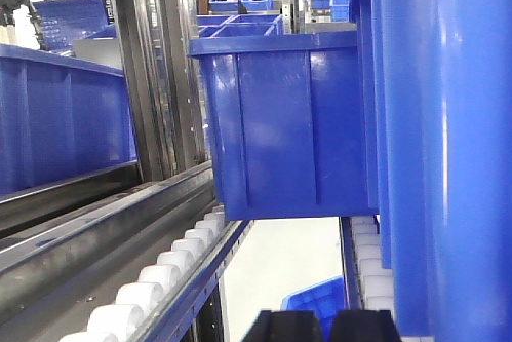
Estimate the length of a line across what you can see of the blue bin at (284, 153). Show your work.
Actual span ~ 17.5 cm
Opposite edges: (272, 37), (291, 217)
Apparent span = sqrt((291 - 272)**2 + (217 - 37)**2) = 181 px
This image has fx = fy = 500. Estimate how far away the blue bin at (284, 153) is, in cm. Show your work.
Distance = focal length * actual span / apparent span = 500 * 17.5 / 181 = 48.3 cm
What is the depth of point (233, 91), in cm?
48.9
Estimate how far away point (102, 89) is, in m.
0.884
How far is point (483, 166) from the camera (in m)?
0.157
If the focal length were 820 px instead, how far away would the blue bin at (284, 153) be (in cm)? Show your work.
Distance = focal length * actual span / apparent span = 820 * 17.5 / 181 = 79.3 cm
